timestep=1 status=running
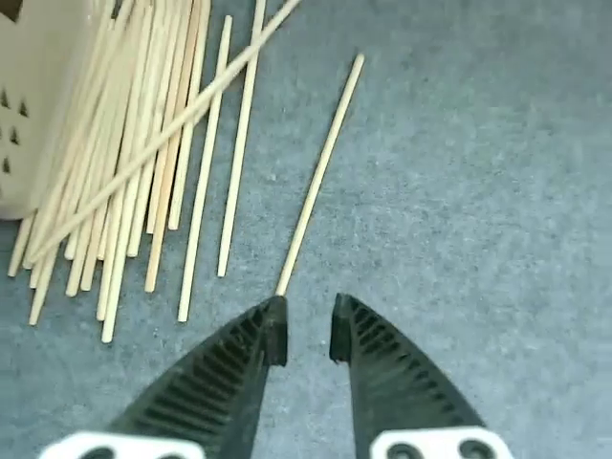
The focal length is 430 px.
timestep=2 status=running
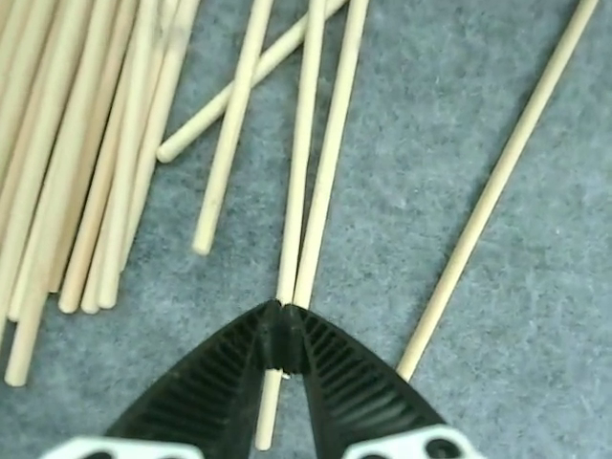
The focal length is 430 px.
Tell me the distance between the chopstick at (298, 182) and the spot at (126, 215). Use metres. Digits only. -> 0.059
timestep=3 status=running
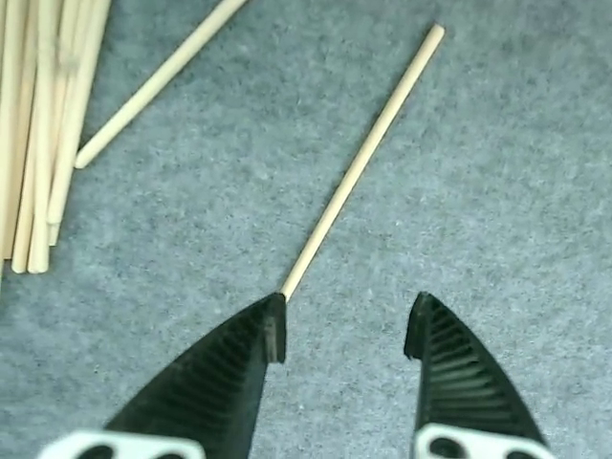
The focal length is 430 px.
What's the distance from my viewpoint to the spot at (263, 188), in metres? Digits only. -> 0.197
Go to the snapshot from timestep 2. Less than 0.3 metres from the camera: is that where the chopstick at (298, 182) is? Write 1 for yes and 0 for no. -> 1
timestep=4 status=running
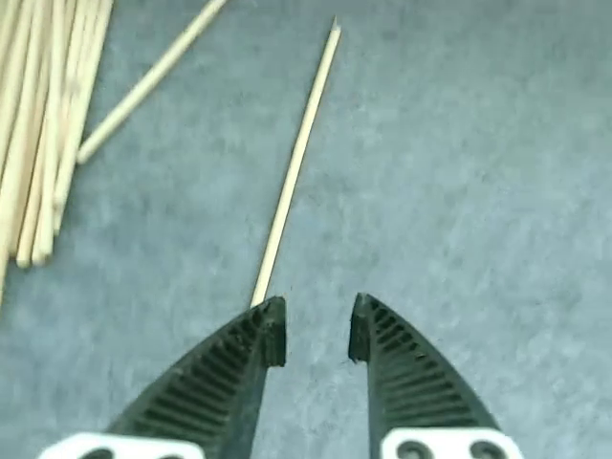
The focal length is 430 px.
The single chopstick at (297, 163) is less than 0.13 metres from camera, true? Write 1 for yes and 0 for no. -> 0
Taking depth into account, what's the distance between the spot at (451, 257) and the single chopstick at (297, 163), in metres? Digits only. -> 0.104
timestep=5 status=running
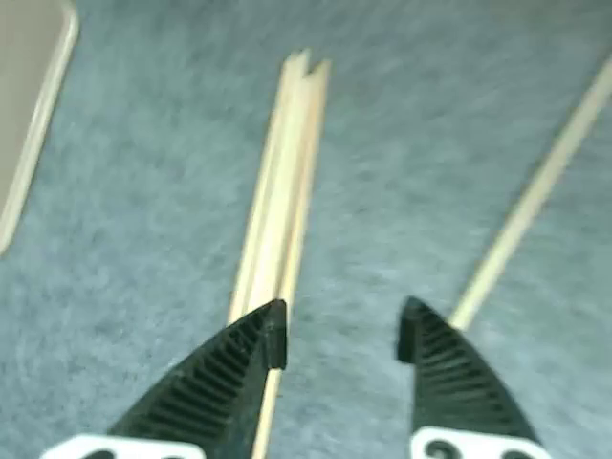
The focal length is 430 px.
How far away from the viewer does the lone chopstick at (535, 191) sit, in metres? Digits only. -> 0.218
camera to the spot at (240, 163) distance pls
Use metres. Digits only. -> 0.213
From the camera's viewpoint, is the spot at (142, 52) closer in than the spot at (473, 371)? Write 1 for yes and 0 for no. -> 0
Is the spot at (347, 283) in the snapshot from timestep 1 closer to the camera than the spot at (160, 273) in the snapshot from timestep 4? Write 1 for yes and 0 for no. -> 0
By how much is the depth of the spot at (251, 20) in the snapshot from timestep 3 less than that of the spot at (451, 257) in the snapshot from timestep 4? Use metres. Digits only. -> 0.071
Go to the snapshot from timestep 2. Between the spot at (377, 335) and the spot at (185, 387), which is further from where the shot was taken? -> spot at (377, 335)
